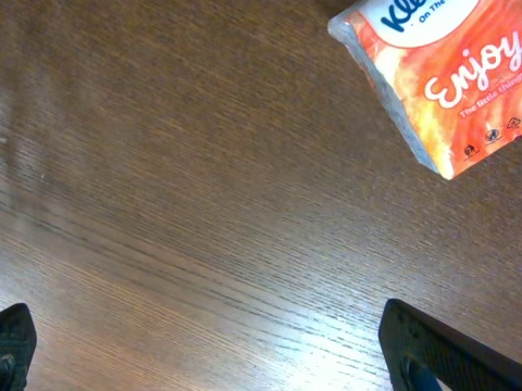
Prompt: How far do I need to slide sideways to line up with the orange-and-white tissue pack at (454, 55)? Roughly is fine.
Response: right by 81 millimeters

Prompt: how far is the orange-and-white tissue pack at (454, 55) off the gripper line vertically in the hand cam
Roughly is fine.
Response: up by 63 millimeters

Prompt: Is the orange-and-white tissue pack at (454, 55) still farther away than 100 millimeters along the line the tool tip is pointing? Write 1 for yes and 0 for no.
Response: 0

